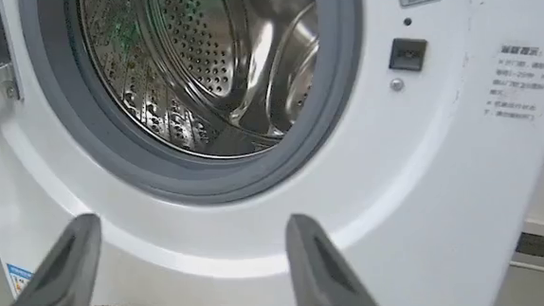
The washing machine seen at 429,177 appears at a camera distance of 36.9 centimetres.
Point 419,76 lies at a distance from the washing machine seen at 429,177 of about 7.4 centimetres.
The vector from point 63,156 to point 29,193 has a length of 7.7 centimetres.
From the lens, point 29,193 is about 53.8 centimetres away.
